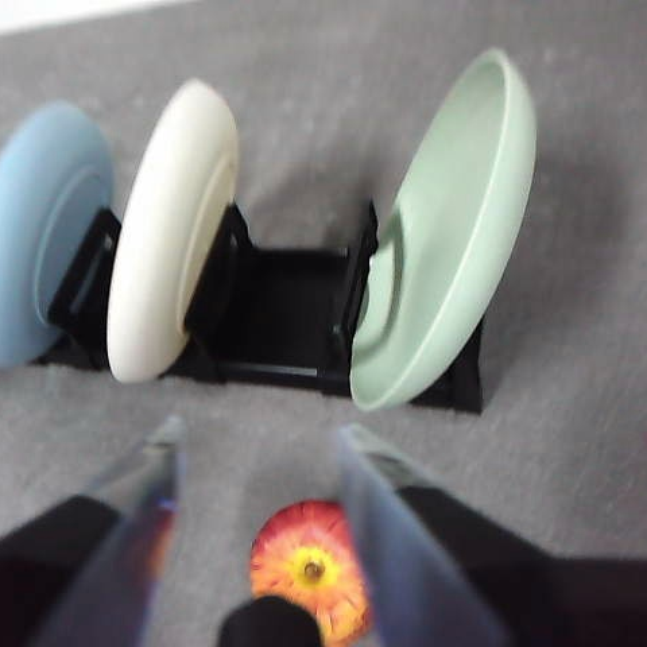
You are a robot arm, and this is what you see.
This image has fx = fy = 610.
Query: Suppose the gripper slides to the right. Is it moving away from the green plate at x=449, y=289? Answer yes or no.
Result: No.
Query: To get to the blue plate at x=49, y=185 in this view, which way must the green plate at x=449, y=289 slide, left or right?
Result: left
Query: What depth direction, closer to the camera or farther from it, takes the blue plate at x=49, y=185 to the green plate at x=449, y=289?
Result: closer
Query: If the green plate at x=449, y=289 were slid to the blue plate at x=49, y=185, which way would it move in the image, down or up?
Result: up
